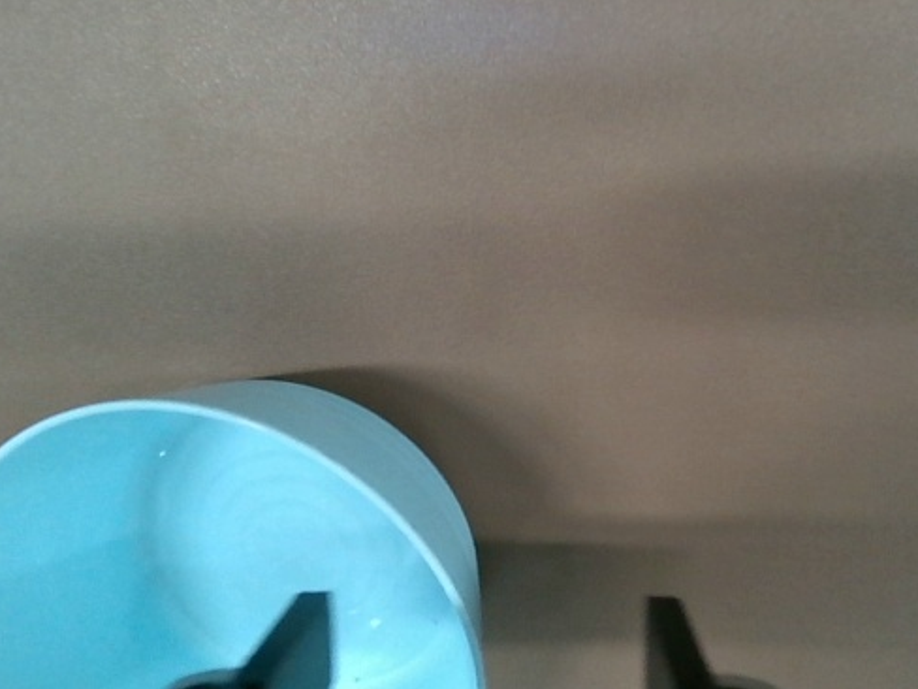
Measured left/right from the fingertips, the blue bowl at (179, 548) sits 3 inches to the left.
